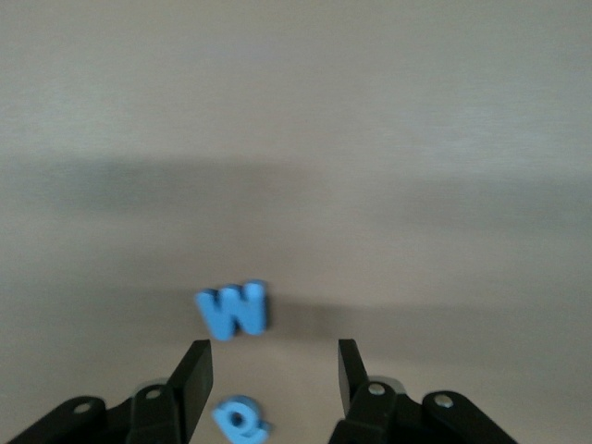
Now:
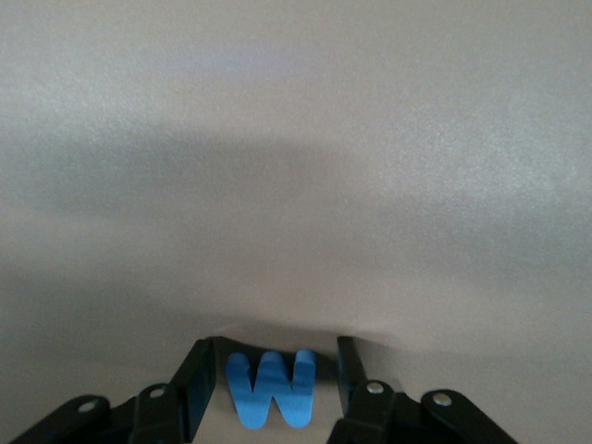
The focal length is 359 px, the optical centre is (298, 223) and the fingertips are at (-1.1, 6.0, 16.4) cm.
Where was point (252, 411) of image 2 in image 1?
[219, 322]
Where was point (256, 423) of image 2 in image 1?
[224, 332]
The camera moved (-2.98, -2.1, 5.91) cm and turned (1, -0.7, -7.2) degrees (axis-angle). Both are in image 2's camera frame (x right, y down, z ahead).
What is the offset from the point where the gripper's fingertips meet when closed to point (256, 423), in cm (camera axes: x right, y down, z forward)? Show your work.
In image 1: (224, 332)
Lens distortion: small
Corrected for the turn = (224, 332) rotated by (-1, 0.7, 7.2) degrees = (215, 329)
Parallax in y = 329 - 423 = -94 px
Pixels from centre = 329 - 223 = 106 px
Depth = (focal length × move down - pixels from centre × move ahead) / parallax = (359 × (-2.1) - 106 × 5.91) / (-94) = (-753.9 - 626.46) / (-94) = -1380.36 / (-94) = 14.7 cm
Right of the camera = (x - centre x) × depth / focal length = (256 - 298) × 14.7 / 359 = -1.7 cm
Down from the camera = (y - centre y) × depth / focal length = (423 - 223) × 14.7 / 359 = 8.2 cm
Offset = (right, down, depth) - fingertips = (-1.7, 8.2, 14.7) - (-1.1, 6.0, 16.4) = (-0.6, 2.2, -1.7) cm
Between the fingers? no
